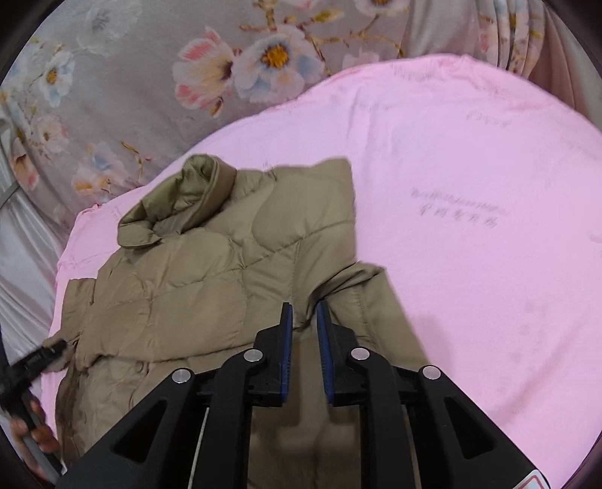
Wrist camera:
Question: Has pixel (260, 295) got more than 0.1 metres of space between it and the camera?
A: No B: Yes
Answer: B

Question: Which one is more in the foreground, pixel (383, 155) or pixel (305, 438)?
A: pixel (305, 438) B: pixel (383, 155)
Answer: A

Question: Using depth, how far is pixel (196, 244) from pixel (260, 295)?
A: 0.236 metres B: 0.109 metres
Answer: B

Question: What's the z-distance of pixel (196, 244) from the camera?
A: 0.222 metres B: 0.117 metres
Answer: A

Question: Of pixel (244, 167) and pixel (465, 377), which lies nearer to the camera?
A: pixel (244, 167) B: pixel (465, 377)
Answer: B

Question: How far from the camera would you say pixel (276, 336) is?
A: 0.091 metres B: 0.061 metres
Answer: A

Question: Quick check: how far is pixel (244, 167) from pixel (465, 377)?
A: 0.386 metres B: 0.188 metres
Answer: A

